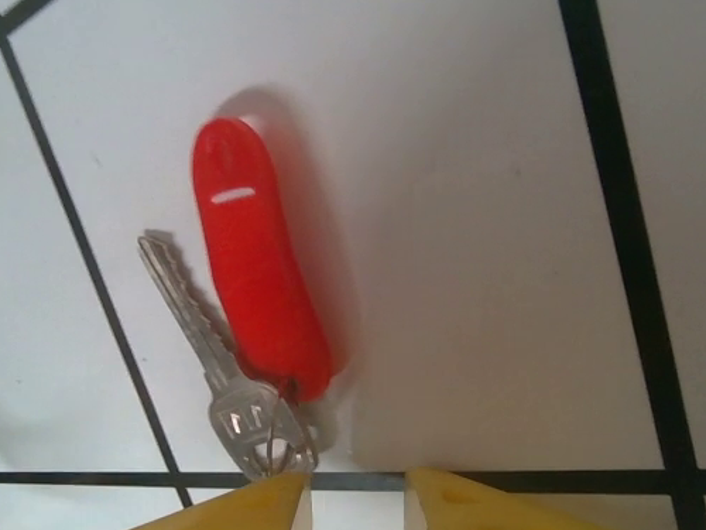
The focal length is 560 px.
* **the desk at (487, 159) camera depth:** 74 mm.
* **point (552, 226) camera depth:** 73 mm.
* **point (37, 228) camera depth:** 122 mm.
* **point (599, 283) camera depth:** 72 mm.
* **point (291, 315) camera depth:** 89 mm.
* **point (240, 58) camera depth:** 87 mm.
